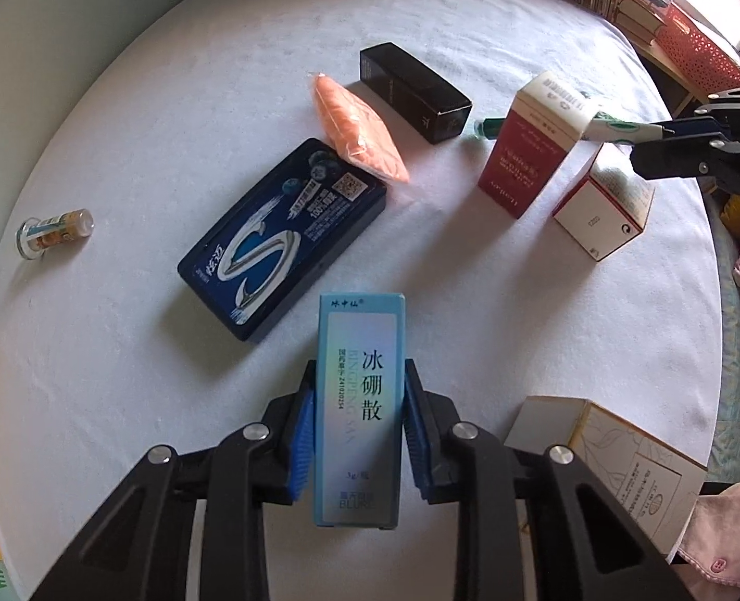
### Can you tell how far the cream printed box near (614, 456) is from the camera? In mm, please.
75 mm

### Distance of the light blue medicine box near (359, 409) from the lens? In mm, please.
97 mm

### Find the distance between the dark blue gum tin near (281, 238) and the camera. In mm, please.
126 mm

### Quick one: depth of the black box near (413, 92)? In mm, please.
142 mm

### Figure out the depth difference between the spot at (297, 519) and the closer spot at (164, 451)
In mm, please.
51 mm

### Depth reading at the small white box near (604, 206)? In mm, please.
114 mm

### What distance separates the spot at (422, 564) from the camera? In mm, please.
108 mm

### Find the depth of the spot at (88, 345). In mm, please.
133 mm

